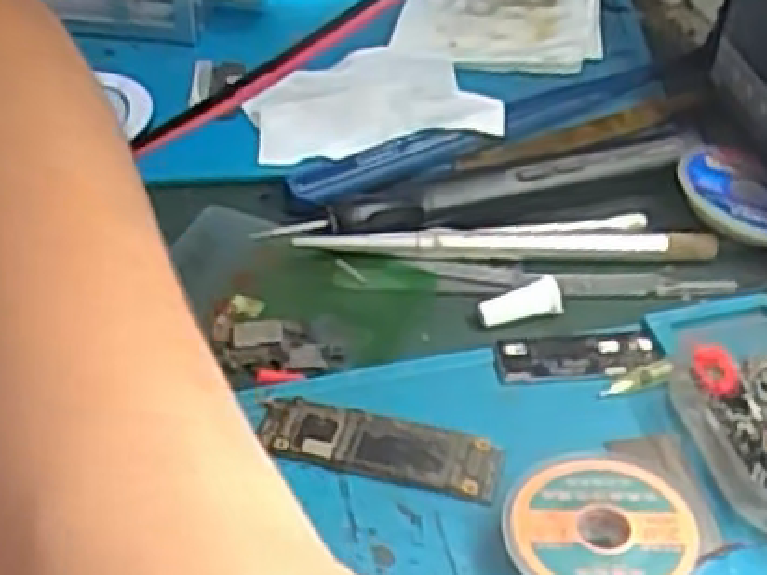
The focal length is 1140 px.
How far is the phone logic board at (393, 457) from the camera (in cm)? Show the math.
Edge pixels: (257, 422), (498, 476)
True size ≈ 6.6 cm
Apparent size = √((498 − 257)² + (476 − 422)²) = 247 px
Depth = focal length × true size ÷ apparent size = 1140 × 6.6 ÷ 247 = 30.5 cm
